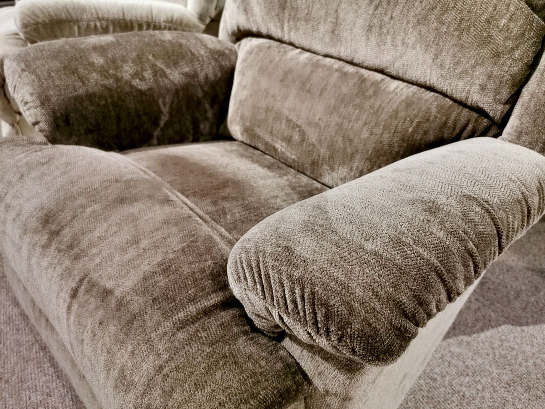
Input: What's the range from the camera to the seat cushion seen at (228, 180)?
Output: 36.5 in
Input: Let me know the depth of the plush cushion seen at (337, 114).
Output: 36.9 in
